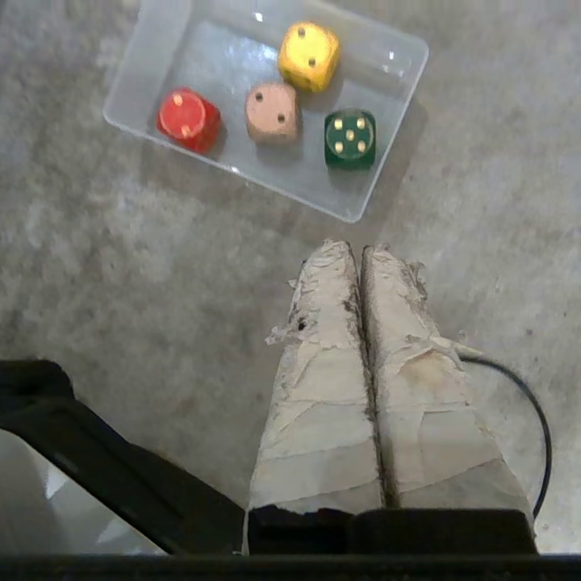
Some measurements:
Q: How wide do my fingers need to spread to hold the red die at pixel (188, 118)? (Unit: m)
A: 0.062 metres
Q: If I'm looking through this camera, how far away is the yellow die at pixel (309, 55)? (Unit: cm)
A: 49.3 centimetres
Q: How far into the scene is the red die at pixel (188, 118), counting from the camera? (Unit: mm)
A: 505 millimetres
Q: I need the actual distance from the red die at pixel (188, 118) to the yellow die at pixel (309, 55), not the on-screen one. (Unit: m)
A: 0.132 metres
